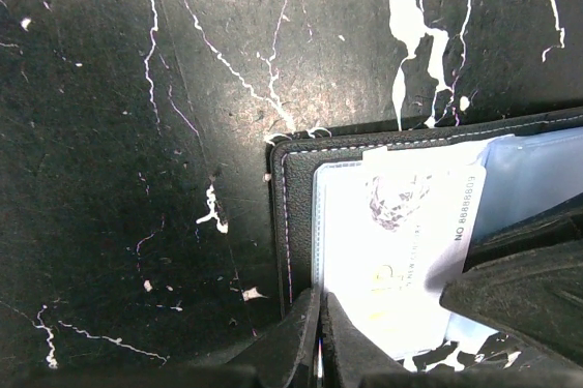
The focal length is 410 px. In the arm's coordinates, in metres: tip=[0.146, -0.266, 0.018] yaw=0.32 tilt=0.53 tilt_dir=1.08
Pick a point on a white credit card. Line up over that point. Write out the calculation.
White credit card: pixel (395, 212)
Spot straight below the gripper: (314, 293)
Gap right in the image ≈ 0.027 m
Gap up in the image ≈ 0.032 m
Image right, in the arm's axes = (cos(yaw), sin(yaw)) = (cos(0.32), sin(0.32)) = (0.949, 0.315)
Image up, in the arm's axes = (-sin(yaw), cos(yaw)) = (-0.315, 0.949)
Move = gap right × image right + gap up × image up = 0.027 × (0.949, 0.315) + 0.032 × (-0.315, 0.949) = (0.016, 0.039) m
Target = tip + move = (0.146, -0.266) + (0.016, 0.039) = (0.162, -0.227) m
Distance to move = √(0.016² + 0.039²) = 0.042 m
Lined up before moving (within 0.02 m)? 0.042 ≥ 0.02, so no
